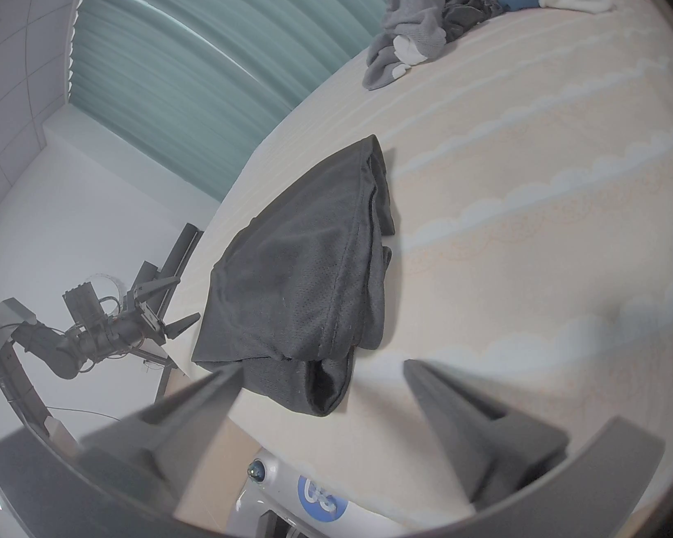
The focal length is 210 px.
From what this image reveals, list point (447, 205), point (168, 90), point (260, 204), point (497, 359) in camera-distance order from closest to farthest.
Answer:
point (497, 359) → point (447, 205) → point (260, 204) → point (168, 90)

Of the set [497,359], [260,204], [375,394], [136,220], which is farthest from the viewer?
[136,220]

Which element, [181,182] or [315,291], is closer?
[315,291]

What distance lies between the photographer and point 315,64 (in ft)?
3.49

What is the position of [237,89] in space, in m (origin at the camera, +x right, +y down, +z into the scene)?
(-0.740, -1.376, 1.205)

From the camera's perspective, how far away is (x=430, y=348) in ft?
0.31

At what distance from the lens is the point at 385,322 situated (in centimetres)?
11.9

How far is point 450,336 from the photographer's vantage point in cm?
9.2

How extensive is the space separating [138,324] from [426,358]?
1.236ft

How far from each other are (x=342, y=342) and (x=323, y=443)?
0.06 meters

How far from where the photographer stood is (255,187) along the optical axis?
0.57m

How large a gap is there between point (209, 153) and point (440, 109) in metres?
2.33

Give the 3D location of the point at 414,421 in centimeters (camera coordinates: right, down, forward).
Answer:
(3.7, 6.9, 8.3)

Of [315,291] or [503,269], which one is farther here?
[315,291]

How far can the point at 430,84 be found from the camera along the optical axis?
195 mm

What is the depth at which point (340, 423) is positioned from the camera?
10.5 centimetres

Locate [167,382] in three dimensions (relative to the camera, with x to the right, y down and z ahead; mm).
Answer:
(-1999, 1411, 1933)

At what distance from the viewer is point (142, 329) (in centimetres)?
24.6

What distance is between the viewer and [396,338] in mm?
110

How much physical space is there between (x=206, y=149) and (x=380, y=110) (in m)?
2.21

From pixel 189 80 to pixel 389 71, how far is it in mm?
1886

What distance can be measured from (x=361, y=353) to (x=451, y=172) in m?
0.13

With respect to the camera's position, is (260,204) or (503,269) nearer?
(503,269)
